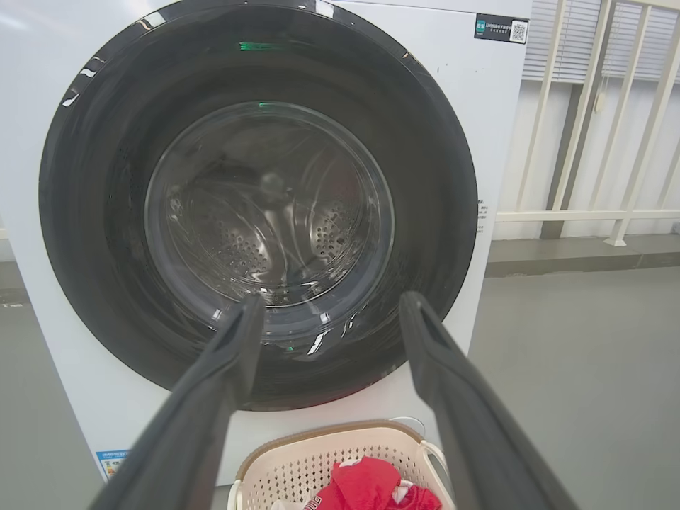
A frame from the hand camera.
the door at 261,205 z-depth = 18.5 inches
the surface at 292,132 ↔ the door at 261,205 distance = 4.2 inches
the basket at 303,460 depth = 21.8 inches
